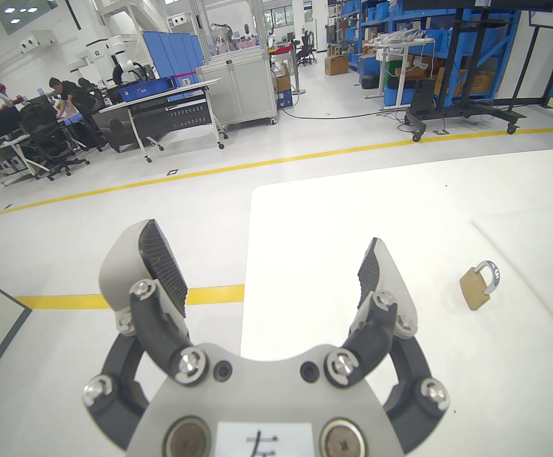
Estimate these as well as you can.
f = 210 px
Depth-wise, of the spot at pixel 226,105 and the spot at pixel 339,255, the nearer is the spot at pixel 339,255.
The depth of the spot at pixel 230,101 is 2.84 meters.
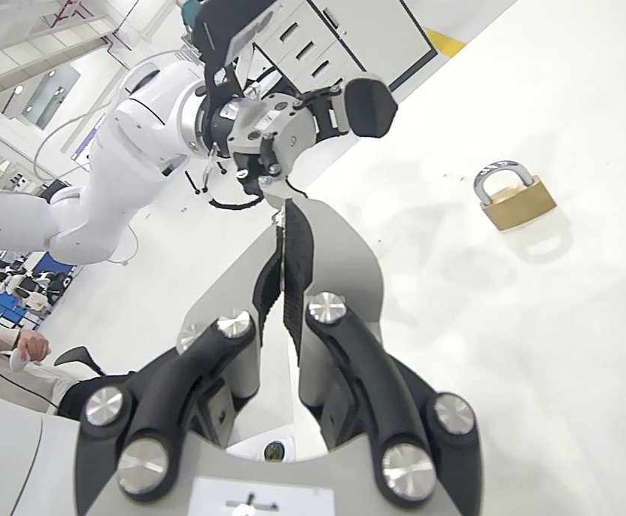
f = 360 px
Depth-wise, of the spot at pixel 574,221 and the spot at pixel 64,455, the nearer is the spot at pixel 574,221.
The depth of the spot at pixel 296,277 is 0.11 meters.
